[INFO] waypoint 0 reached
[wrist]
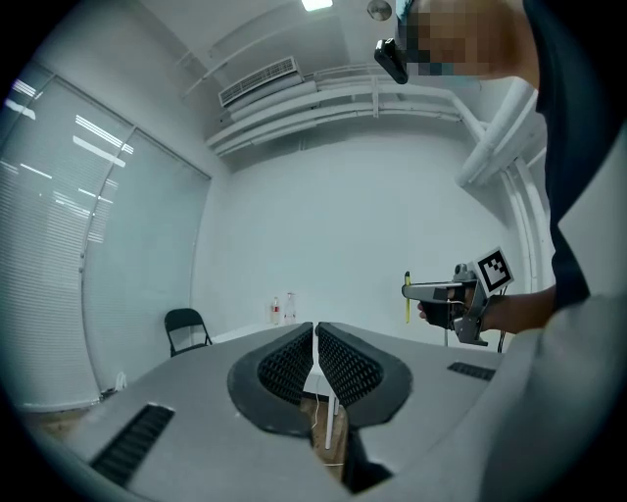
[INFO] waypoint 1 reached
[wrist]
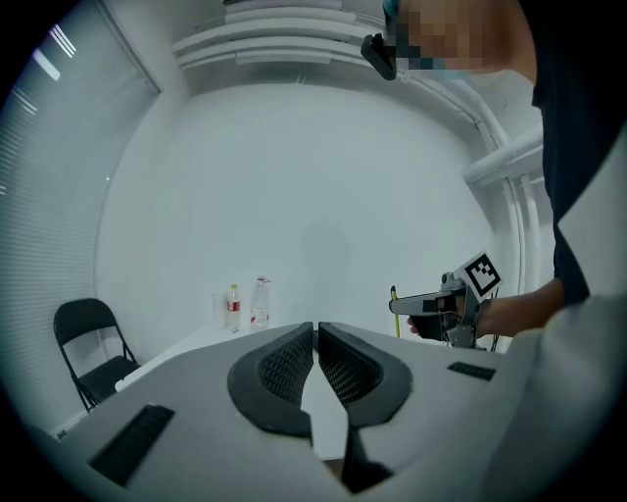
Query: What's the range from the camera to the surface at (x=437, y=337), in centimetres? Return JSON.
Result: {"answer_cm": 19}
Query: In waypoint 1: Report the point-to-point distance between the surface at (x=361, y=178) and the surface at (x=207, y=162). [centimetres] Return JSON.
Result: {"answer_cm": 101}
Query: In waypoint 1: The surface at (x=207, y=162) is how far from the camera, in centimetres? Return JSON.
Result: {"answer_cm": 76}
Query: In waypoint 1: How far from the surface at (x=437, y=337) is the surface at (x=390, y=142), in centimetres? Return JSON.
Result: {"answer_cm": 125}
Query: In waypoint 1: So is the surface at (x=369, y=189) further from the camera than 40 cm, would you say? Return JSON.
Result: {"answer": true}
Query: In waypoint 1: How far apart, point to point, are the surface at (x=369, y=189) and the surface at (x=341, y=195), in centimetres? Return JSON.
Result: {"answer_cm": 19}
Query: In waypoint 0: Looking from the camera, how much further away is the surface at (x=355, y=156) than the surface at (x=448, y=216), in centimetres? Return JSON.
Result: {"answer_cm": 38}
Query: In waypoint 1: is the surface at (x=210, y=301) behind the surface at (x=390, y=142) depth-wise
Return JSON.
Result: {"answer": false}
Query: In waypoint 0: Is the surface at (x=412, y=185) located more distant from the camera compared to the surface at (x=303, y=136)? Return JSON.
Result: {"answer": false}
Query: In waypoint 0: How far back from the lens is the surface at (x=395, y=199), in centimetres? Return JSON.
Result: {"answer_cm": 119}
